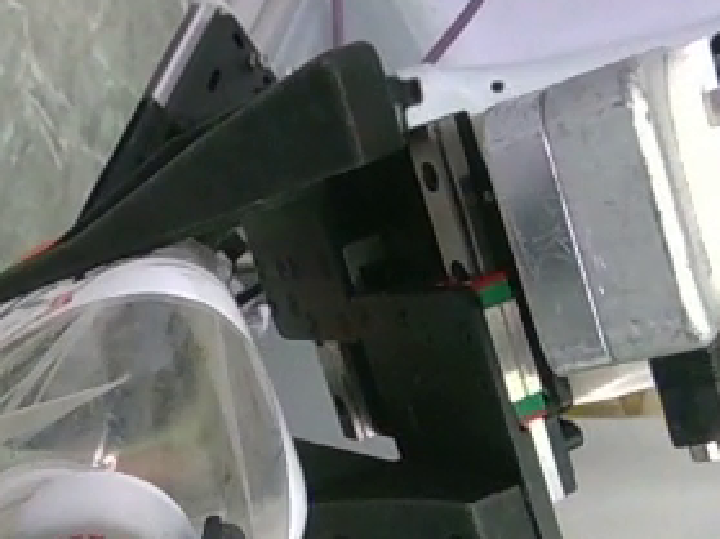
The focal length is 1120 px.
- distance from camera to pixel 207,269?
- Around 23.4 centimetres.
- Need the farther of pixel 158,310 and pixel 602,261 from the camera.
- Pixel 158,310.
- What distance separates pixel 615,501 from the camera?
- Around 204.6 centimetres.
